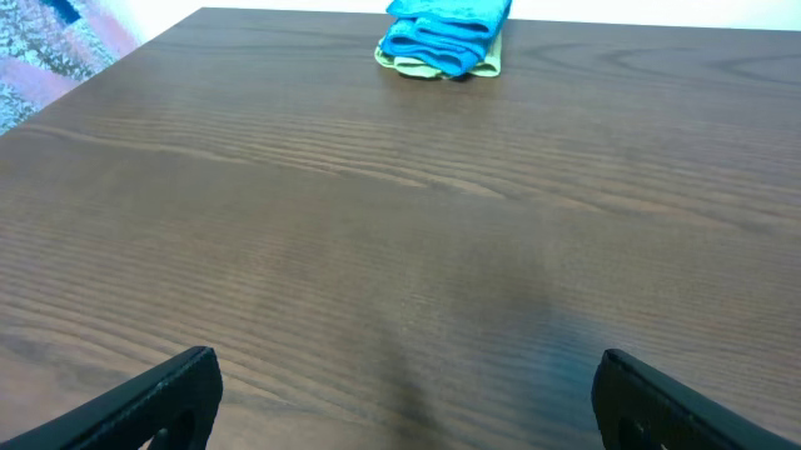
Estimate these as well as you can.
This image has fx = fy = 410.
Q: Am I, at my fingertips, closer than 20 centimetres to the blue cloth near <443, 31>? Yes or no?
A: No.
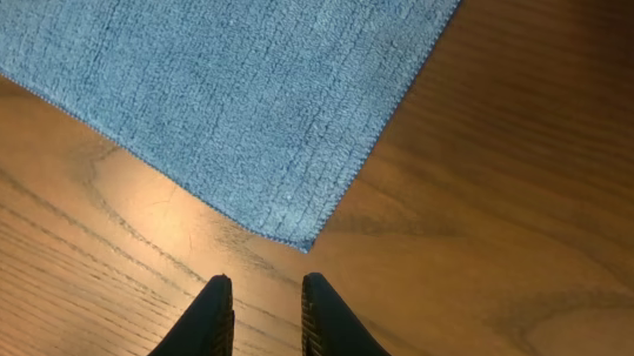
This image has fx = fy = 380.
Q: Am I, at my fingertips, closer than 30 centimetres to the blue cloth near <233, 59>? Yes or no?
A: Yes.
